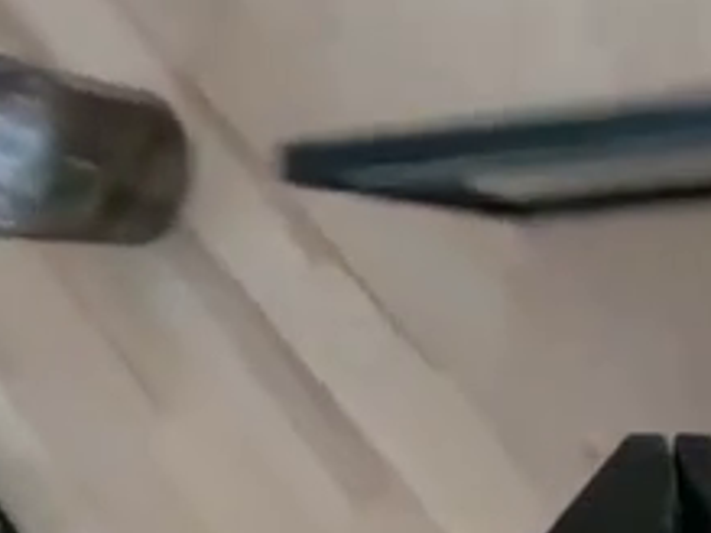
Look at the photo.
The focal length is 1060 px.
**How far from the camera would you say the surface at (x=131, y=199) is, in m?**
Approx. 0.498 m.

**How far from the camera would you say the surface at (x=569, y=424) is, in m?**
Approx. 0.442 m.

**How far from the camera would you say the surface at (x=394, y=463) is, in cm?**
Approx. 48.2 cm.

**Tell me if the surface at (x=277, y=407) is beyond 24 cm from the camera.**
Yep.

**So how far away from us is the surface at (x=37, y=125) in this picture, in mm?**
Approx. 462 mm.

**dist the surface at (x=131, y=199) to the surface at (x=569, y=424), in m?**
Approx. 0.219 m.

